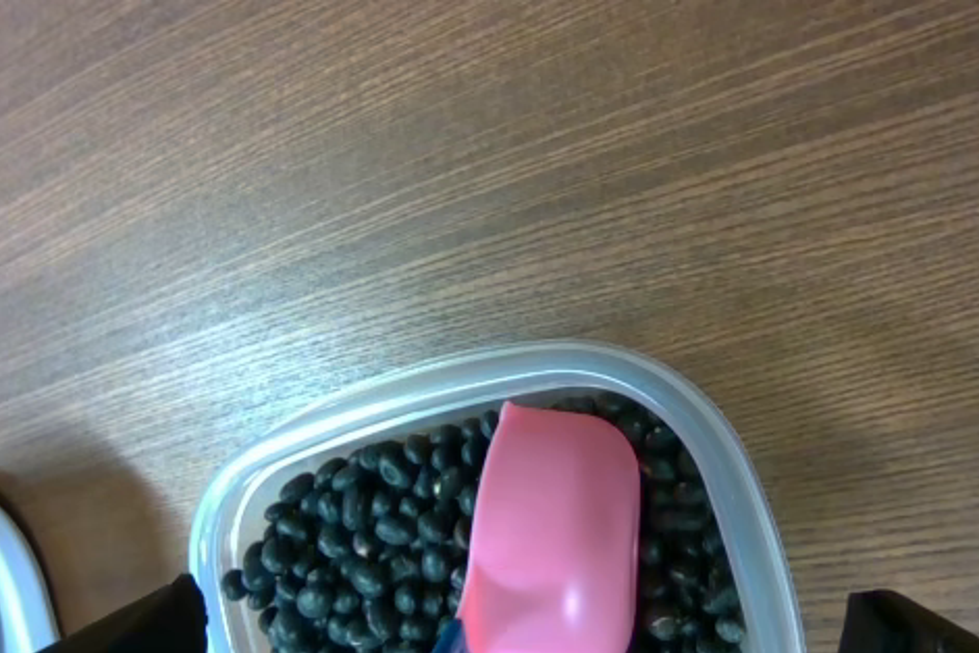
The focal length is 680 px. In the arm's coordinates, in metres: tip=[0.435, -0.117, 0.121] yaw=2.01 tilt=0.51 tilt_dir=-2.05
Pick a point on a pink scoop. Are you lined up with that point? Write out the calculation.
Pink scoop: at (547, 606)
Going straight down, the gripper lands at: (634, 502)
Gap right in the image: about -0.016 m
Gap up in the image: about -0.021 m
Image right, in the arm's axes = (cos(yaw), sin(yaw)) = (cos(2.01), sin(2.01)) = (-0.425, 0.905)
Image up, in the arm's axes = (-sin(yaw), cos(yaw)) = (-0.905, -0.425)
Move = gap right * image right + gap up * image up = -0.016 * (-0.425, 0.905) + (-0.021) * (-0.905, -0.425) = (0.026, -0.006) m
New position = tip + move = (0.435, -0.117) + (0.026, -0.006) = (0.461, -0.123) m
Length of the move = sqrt(0.026^2 + (-0.006)^2) = 0.027 m
Lined up (within 0.02 m)? 0.027 >= 0.02, so no
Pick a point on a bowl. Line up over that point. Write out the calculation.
Bowl: at (460, 385)
Going straight down, the gripper lands at: (634, 502)
Gap right in the image: about -0.042 m
Gap up in the image: about 0.029 m
Image right, in the arm's axes = (cos(yaw), sin(yaw)) = (cos(2.01), sin(2.01)) = (-0.425, 0.905)
Image up, in the arm's axes = (-sin(yaw), cos(yaw)) = (-0.905, -0.425)
Move = gap right * image right + gap up * image up = -0.042 * (-0.425, 0.905) + 0.029 * (-0.905, -0.425) = (-0.008, -0.050) m
New position = tip + move = (0.435, -0.117) + (-0.008, -0.050) = (0.427, -0.167) m
Length of the move = sqrt((-0.008)^2 + (-0.050)^2) = 0.051 m
Lined up to begin with (within 0.02 m)? 0.051 >= 0.02, so no
